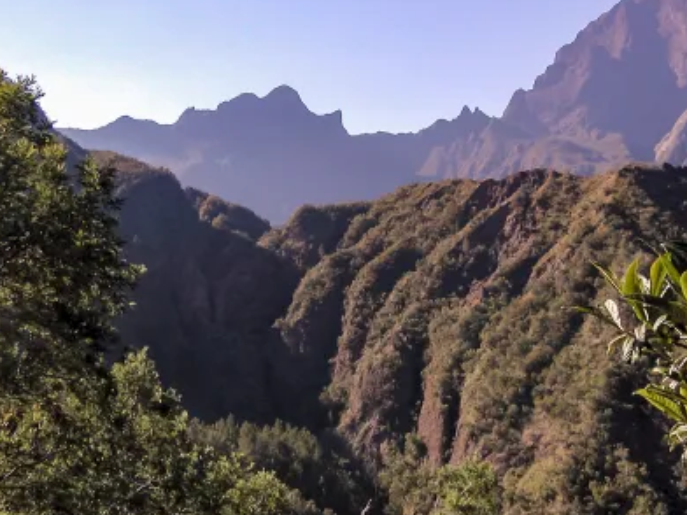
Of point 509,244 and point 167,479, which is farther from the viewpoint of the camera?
point 509,244

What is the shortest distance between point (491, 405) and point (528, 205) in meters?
32.4

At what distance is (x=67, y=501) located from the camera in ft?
24.8

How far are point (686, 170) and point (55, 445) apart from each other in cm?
8016

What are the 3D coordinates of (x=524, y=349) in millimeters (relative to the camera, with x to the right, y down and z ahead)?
(18079, 9256, 62777)

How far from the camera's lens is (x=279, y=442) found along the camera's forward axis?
206 ft

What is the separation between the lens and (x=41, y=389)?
7748 millimetres

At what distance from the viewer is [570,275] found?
65658mm

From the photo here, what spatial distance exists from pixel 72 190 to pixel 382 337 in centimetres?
7372

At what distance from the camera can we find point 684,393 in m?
2.41

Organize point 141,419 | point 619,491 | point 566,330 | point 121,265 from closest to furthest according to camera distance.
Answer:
point 121,265 → point 141,419 → point 619,491 → point 566,330

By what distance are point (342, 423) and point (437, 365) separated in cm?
1451

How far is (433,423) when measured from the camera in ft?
222

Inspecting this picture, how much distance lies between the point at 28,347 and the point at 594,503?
49.9 meters

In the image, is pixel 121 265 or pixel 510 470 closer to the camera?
pixel 121 265

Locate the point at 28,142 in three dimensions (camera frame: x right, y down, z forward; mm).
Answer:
(-4450, -1620, 7679)

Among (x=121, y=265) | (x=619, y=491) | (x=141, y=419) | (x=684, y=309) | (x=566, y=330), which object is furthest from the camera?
(x=566, y=330)

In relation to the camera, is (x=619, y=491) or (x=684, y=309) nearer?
(x=684, y=309)

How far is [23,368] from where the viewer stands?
759 cm

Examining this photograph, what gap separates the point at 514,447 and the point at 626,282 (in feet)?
194

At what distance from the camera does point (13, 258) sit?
739 cm

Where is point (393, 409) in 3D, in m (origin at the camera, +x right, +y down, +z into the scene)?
(5.71, 18.33, 73.15)

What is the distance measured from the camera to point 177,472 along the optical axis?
9978mm
